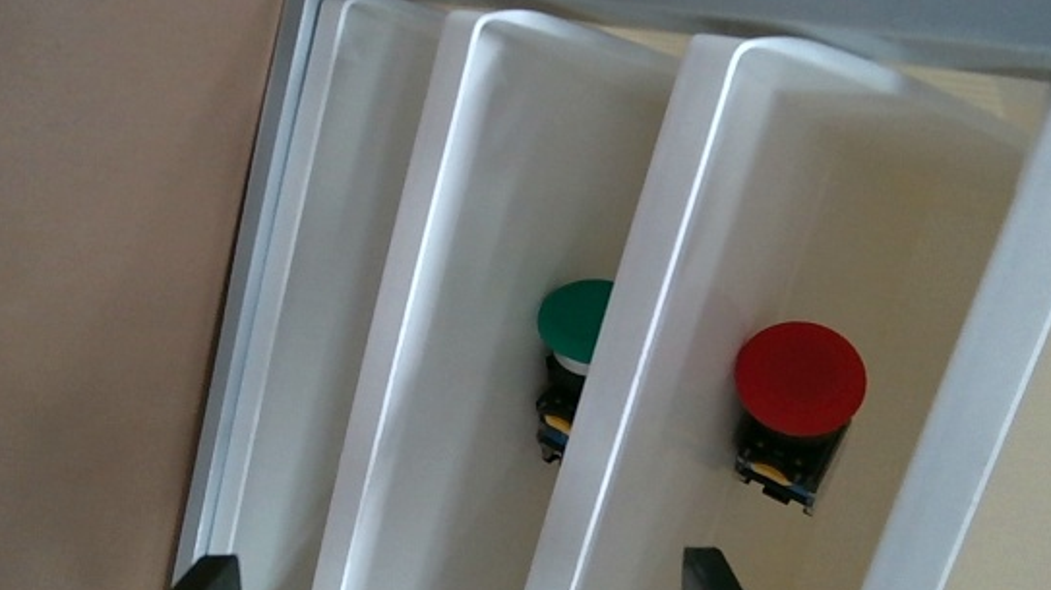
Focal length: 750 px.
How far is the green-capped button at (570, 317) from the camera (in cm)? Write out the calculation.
True span ≈ 2.6 cm
Edge pixels: (560, 354), (581, 281)
Span in the image = sqrt((581 - 560)^2 + (354 - 281)^2) = 76 px
Depth = focal length * true span / span in the image = 750 * 2.6 / 76 = 25.7 cm
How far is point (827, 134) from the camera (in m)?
0.21
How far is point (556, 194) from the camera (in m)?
0.23
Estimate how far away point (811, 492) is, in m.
0.24
